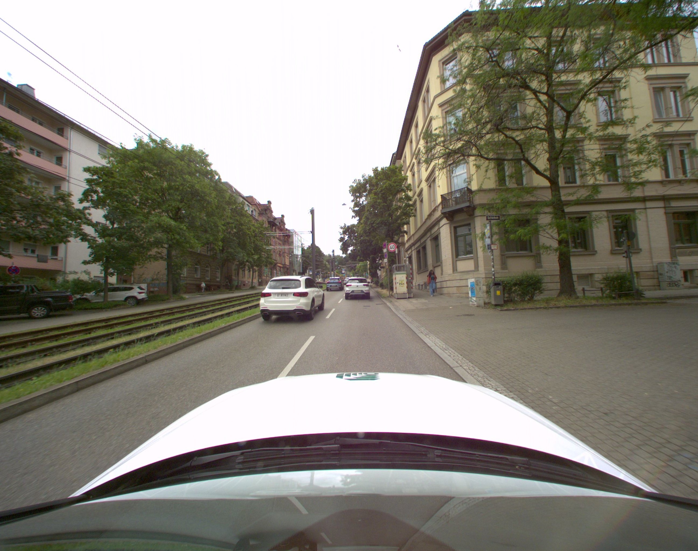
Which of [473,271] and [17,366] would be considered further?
[473,271]

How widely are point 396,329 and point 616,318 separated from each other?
19.1 ft

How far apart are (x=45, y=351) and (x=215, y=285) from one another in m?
39.7

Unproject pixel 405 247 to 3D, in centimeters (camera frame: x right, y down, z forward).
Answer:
(629, -320, 3149)

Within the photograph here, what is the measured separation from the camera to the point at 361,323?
877 cm

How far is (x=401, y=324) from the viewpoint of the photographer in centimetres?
859

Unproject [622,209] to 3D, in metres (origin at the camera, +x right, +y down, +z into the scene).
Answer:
(14.42, -3.44, 14.03)

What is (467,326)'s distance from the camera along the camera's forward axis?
24.0ft

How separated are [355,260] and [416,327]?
115 ft

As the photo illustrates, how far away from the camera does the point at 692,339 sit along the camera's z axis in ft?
15.7

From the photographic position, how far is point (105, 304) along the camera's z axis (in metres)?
18.1

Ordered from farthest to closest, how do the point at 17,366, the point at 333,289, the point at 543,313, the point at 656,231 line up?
1. the point at 333,289
2. the point at 656,231
3. the point at 543,313
4. the point at 17,366

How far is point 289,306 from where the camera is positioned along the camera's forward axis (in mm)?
8377

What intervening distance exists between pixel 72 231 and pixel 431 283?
23.0 m

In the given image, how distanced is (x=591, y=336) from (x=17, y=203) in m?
21.0

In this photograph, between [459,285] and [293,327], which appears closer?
[293,327]

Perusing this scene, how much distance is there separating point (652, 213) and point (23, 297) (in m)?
33.6

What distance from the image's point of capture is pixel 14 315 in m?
13.5

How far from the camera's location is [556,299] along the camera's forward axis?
10403 mm

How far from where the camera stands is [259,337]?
6.99 metres

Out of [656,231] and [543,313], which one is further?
[656,231]

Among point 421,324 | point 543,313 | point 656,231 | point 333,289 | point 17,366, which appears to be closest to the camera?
point 17,366

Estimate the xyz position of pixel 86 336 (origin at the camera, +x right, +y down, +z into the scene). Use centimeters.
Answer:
(-774, 177, 755)
